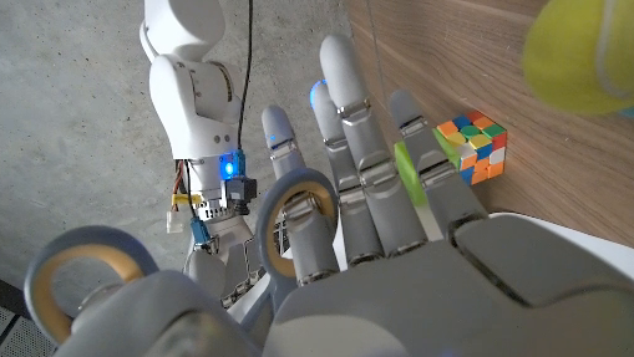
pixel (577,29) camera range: 5.0in
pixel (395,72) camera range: 22.8in
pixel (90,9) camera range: 28.3in
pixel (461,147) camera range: 12.0in
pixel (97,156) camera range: 36.0in
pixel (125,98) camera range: 33.1in
